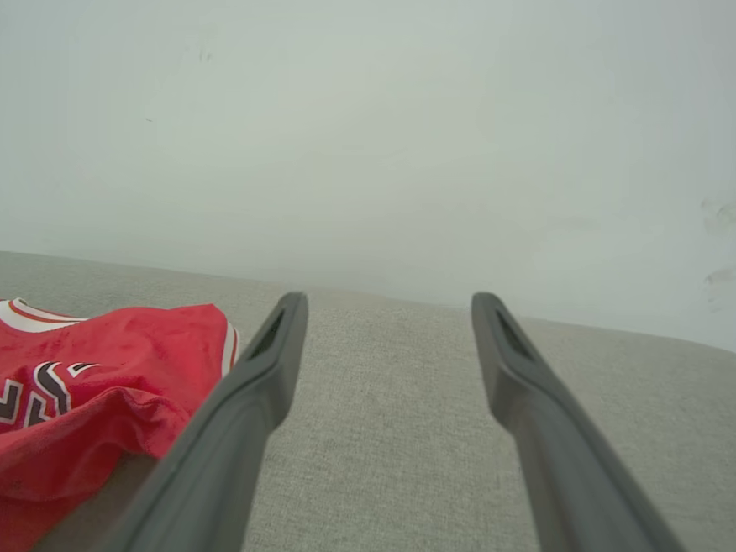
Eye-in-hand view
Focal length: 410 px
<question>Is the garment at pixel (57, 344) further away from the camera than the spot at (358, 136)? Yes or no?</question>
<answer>no</answer>
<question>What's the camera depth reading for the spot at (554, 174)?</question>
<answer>~53.7cm</answer>
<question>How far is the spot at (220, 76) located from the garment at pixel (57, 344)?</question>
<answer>~43.8cm</answer>
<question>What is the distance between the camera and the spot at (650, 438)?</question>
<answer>~28.0cm</answer>
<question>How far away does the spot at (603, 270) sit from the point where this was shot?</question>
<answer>~57.2cm</answer>
